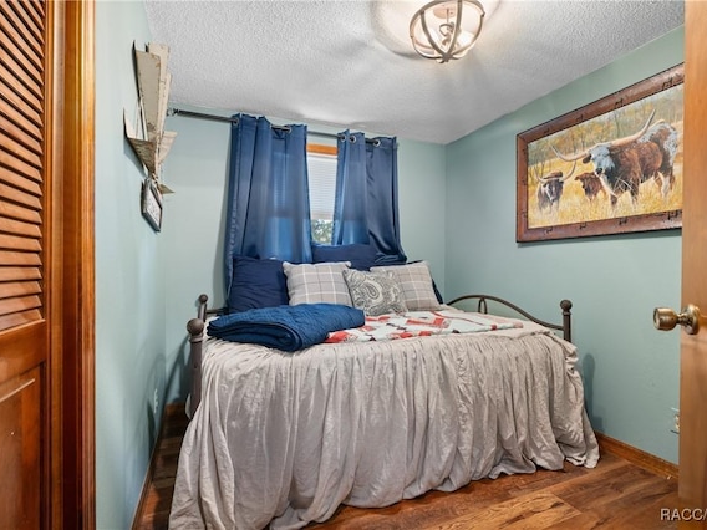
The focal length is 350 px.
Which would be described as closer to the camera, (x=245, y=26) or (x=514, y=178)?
(x=245, y=26)

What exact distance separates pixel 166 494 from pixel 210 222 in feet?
5.89

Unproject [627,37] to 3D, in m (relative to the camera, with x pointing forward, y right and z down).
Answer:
(1.85, 1.45, -1.20)

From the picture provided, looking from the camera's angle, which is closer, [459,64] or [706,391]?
[706,391]

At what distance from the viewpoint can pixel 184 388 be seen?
260cm

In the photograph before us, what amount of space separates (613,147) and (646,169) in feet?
0.80

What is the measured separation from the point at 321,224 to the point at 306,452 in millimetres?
1987

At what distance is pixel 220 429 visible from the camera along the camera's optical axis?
1.33 meters

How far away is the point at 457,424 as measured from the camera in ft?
5.51

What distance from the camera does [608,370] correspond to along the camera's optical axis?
207 centimetres

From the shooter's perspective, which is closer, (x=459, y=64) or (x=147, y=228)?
(x=147, y=228)

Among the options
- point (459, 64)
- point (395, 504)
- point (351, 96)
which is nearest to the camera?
point (395, 504)

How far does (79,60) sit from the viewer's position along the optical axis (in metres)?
0.76

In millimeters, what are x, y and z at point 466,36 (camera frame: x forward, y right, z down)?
(1715, 549, -1114)

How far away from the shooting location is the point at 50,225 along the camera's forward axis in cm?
71

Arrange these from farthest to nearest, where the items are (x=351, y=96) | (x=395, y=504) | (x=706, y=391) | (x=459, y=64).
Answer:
(x=351, y=96) > (x=459, y=64) > (x=395, y=504) > (x=706, y=391)

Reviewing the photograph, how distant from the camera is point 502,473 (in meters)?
1.79

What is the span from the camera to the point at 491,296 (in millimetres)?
2897

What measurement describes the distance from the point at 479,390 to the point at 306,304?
112 cm

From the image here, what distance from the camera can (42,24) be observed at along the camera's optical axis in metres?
0.69

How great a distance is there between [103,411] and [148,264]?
0.90 metres

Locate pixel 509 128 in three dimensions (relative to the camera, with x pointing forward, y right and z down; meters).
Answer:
(2.75, 1.22, -1.07)

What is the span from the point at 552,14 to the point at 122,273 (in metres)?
2.16
